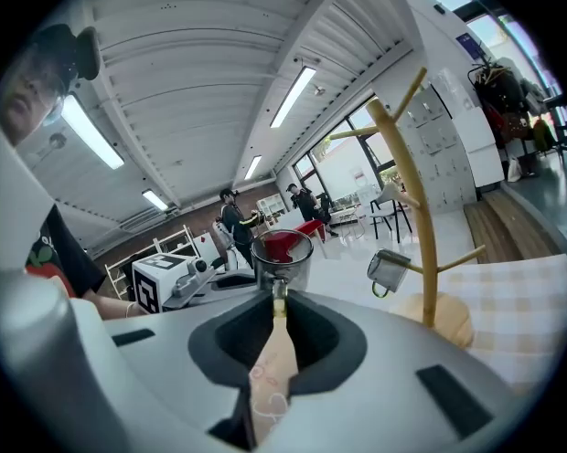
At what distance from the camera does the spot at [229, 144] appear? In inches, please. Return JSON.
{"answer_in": 100.7}
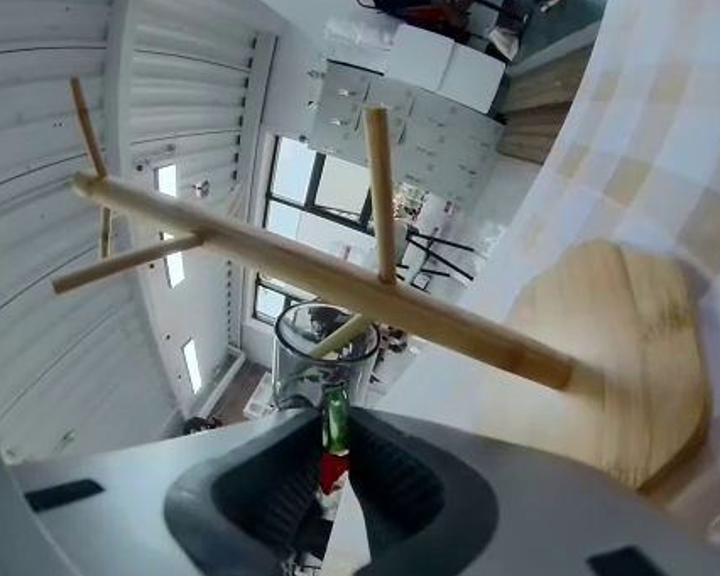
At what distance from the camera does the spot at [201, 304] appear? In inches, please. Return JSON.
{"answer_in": 134.0}
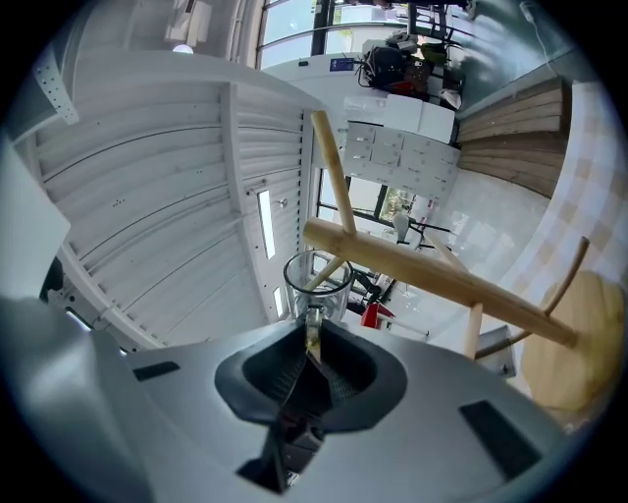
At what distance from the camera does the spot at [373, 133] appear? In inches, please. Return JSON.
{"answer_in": 73.7}
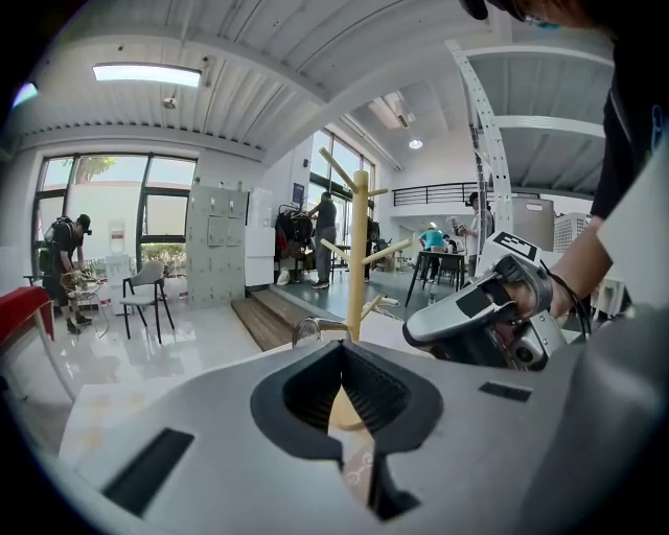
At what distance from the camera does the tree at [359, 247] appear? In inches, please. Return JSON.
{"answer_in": 8.0}
